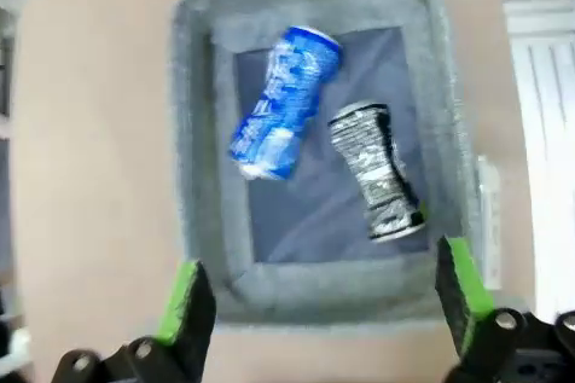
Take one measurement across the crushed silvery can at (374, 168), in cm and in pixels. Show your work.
Real size ≈ 11.0 cm
Edges: (353, 105), (398, 238)
Size in the image = √((398 - 353)² + (238 - 105)²) = 140 px
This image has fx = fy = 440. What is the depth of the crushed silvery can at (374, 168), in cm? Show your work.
Distance = focal length × real size / size in the image = 440 × 11.0 / 140 = 34.6 cm
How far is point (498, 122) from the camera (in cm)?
36.3
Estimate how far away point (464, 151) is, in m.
0.29
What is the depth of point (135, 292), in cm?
42.9
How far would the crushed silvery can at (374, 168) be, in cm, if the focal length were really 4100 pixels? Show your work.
Distance = focal length × real size / size in the image = 4100 × 11.0 / 140 = 322.1 cm
